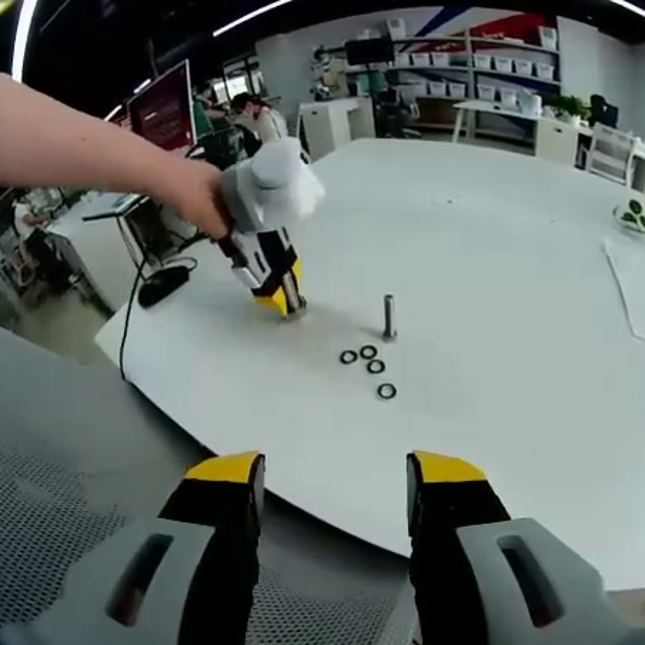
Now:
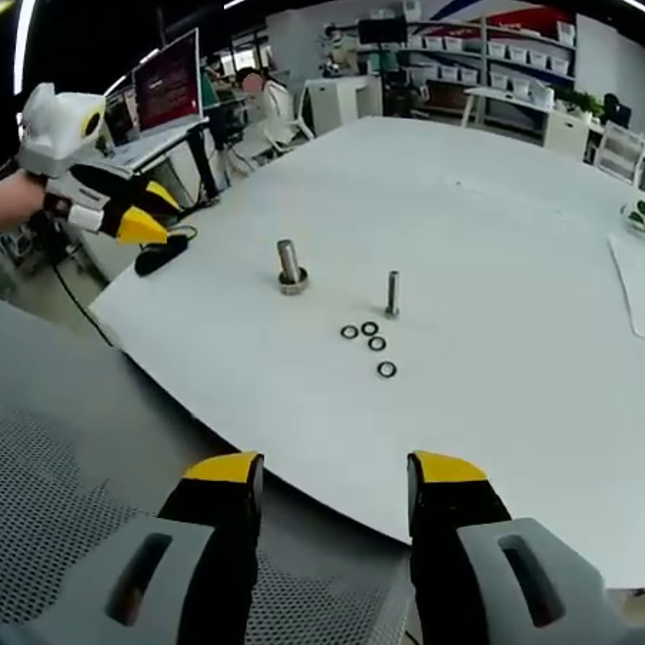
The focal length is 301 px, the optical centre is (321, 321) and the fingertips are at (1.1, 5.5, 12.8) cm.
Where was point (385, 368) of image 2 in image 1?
[385, 390]
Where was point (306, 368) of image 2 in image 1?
[307, 394]
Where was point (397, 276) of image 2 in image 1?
[392, 299]
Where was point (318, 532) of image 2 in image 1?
[321, 553]
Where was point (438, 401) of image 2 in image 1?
[437, 418]
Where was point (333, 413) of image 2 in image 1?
[334, 436]
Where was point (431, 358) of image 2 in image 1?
[429, 375]
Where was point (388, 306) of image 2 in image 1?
[386, 329]
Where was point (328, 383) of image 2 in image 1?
[329, 407]
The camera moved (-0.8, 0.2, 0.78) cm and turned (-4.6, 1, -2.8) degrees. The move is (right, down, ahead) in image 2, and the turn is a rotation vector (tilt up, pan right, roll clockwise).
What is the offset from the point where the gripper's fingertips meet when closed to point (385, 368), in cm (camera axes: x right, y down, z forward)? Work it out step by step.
In image 1: (385, 390)
Lens distortion: small
With the camera's turn undone = (385, 390) rotated by (4.6, -1, 2.8) degrees = (376, 368)
Shift in x = 376 - 385 = -9 px, too small to triangulate
Estimated depth ≈ 28.5 cm
Right of the camera ≈ 6.2 cm
Down from the camera ≈ 4.6 cm
From the fingertips = (right, down, depth) - fingertips = (6.2, 4.6, 28.5) - (1.1, 5.5, 12.8) = (5.1, -0.9, 15.7) cm
Between the fingers? no
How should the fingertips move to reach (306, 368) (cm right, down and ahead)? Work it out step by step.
In image 1: (307, 394)
Lens distortion: small
With the camera's turn undone = (307, 394) rotated by (4.6, -1, 2.8) degrees = (299, 368)
Shift in x = 299 - 306 = -7 px, too small to triangulate
Estimated depth ≈ 29.9 cm
Right of the camera ≈ -1.6 cm
Down from the camera ≈ 4.8 cm
From the fingertips = (right, down, depth) - fingertips = (-1.6, 4.8, 29.9) - (1.1, 5.5, 12.8) = (-2.7, -0.7, 17.1) cm
Between the fingers? no
